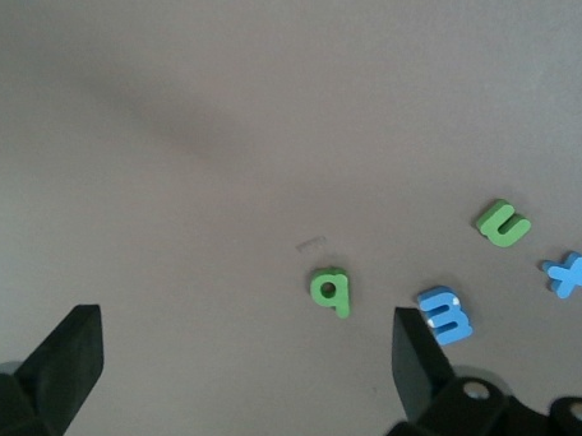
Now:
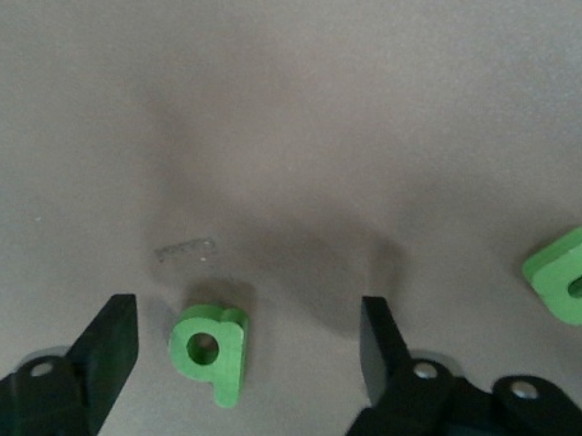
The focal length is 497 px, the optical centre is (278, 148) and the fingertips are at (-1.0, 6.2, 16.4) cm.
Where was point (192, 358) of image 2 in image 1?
[323, 296]
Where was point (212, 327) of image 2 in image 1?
[331, 278]
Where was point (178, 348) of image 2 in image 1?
[315, 291]
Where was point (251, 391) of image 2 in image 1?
[355, 308]
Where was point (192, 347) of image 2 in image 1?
[322, 290]
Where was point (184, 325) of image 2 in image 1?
[317, 280]
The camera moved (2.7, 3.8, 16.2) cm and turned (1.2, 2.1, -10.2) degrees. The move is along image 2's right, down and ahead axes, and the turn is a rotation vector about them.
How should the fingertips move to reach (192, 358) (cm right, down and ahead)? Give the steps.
Match in image 1: (323, 296)
Lens distortion: small
Without the rotation = (323, 296) rotated by (-1.2, -2.1, 10.2) degrees = (277, 311)
Shift in x = 277 - 192 = 85 px
Pixels from centre = 277 - 278 = -1 px
Depth = (focal length × move right - pixels from centre × move ahead) / shift = (497 × 2.7 - (-1) × 16.2) / 85 = (1341.9 - (-16.2)) / 85 = 1358.1 / 85 = 16.0 cm
Right of the camera = (x - centre x) × depth / focal length = (192 - 278) × 16.0 / 497 = -2.8 cm
Down from the camera = (y - centre y) × depth / focal length = (358 - 148) × 16.0 / 497 = 6.8 cm
From the fingertips = (right, down, depth) - fingertips = (-2.8, 6.8, 16.0) - (-1.0, 6.2, 16.4) = (-1.8, 0.6, -0.4) cm
Between the fingers? yes
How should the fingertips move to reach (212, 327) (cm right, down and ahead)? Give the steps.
Match in image 1: (331, 278)
Lens distortion: small
Without the rotation = (331, 278) rotated by (-1.2, -2.1, 10.2) degrees = (288, 295)
Shift in x = 288 - 212 = 76 px
Pixels from centre = 288 - 278 = 10 px
Depth = (focal length × move right - pixels from centre × move ahead) / shift = (497 × 2.7 - 10 × 16.2) / 76 = (1341.9 - 162) / 76 = 1179.9 / 76 = 15.5 cm
Right of the camera = (x - centre x) × depth / focal length = (212 - 278) × 15.5 / 497 = -2.1 cm
Down from the camera = (y - centre y) × depth / focal length = (327 - 148) × 15.5 / 497 = 5.6 cm
From the fingertips = (right, down, depth) - fingertips = (-2.1, 5.6, 15.5) - (-1.0, 6.2, 16.4) = (-1.1, -0.6, -0.9) cm
Between the fingers? yes
